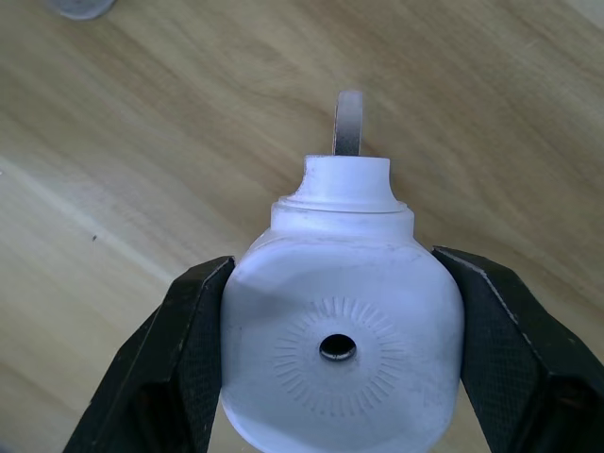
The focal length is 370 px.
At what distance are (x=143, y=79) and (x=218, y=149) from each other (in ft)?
0.111

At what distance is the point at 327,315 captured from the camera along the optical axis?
80mm

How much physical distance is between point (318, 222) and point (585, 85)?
0.338ft

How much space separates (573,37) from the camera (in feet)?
0.375

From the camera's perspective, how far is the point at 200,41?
120mm

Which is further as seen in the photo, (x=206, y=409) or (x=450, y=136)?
(x=450, y=136)

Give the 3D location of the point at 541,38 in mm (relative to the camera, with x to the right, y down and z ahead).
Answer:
(75, -59, 114)

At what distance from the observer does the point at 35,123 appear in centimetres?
12.4

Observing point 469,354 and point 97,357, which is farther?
point 97,357

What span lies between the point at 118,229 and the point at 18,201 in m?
0.038

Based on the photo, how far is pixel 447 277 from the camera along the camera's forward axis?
85 millimetres

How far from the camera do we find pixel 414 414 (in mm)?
81

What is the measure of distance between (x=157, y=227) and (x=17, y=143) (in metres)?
0.056

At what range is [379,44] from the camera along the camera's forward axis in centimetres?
11.7

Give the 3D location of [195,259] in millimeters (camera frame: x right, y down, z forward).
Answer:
(-38, 12, 129)

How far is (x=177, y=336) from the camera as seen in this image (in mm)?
65

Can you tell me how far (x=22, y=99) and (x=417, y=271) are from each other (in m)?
0.138

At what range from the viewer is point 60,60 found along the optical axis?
0.121 m

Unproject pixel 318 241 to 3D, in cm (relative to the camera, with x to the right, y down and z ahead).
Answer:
(0.3, 0.3, 8.1)

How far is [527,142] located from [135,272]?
0.141 m

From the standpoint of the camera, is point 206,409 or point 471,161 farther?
point 471,161
